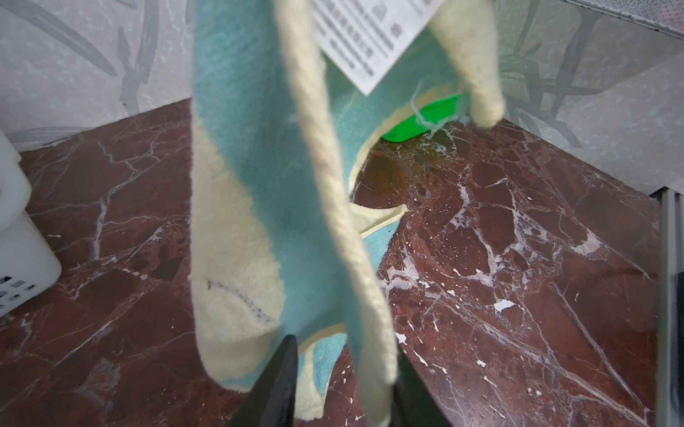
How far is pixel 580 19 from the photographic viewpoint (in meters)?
0.429

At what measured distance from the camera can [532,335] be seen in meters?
0.263

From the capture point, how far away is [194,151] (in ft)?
0.211

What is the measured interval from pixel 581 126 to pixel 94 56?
86.3cm

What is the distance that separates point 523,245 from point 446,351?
7.64 inches

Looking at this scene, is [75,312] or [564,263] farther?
[564,263]

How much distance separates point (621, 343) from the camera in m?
0.270

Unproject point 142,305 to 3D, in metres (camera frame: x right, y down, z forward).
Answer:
(-0.191, 0.083, 0.231)

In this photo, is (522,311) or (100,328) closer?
(100,328)

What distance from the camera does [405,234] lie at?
12.51 inches

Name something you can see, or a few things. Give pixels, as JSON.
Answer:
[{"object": "cream hem", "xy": [333, 192]}]

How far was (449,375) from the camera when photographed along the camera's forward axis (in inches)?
9.07

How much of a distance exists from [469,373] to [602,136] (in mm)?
553

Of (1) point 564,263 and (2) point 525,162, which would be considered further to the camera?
(2) point 525,162

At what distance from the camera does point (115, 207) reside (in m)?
0.285

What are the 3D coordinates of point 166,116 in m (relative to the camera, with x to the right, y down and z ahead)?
(-0.282, -0.146, 0.388)

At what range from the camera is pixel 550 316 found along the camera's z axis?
0.278m

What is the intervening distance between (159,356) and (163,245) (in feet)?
0.355
